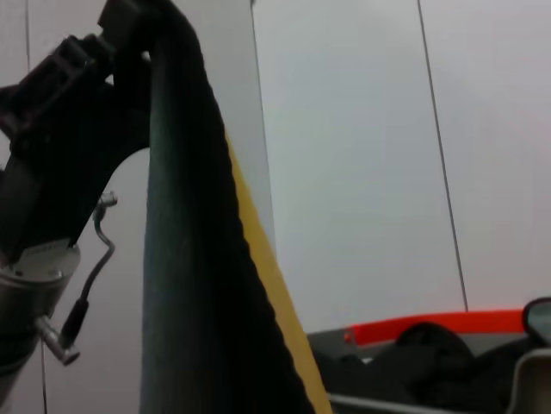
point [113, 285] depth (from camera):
78.0 cm
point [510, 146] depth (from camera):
59.8 cm
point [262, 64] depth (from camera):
101.7 cm
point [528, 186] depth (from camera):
57.9 cm
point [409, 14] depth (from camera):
72.7 cm
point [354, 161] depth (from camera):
80.1 cm
